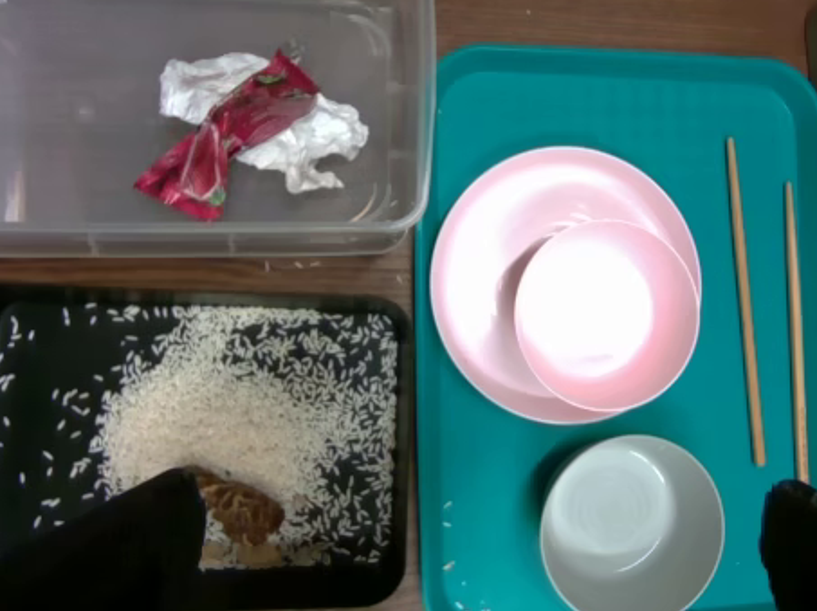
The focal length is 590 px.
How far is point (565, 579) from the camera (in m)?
0.386
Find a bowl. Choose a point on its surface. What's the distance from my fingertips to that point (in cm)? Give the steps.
Where the fingertips would meet: pixel (479, 502), depth: about 9.5 cm
Bowl: pixel (633, 510), depth: about 40.8 cm
Forward = object depth - fingertip depth = 40.8 - 9.5 = 31.3 cm
Right of the fingertips: about 10.5 cm
Down from the fingertips: about 11.7 cm
Distance = sqrt(forward^2 + right^2 + down^2) = sqrt(31.3^2 + 10.5^2 + 11.7^2) = 35.0 cm
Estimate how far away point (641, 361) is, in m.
0.392
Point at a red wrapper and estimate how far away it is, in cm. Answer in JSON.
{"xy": [269, 101], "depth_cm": 32.1}
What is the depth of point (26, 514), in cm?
35.7
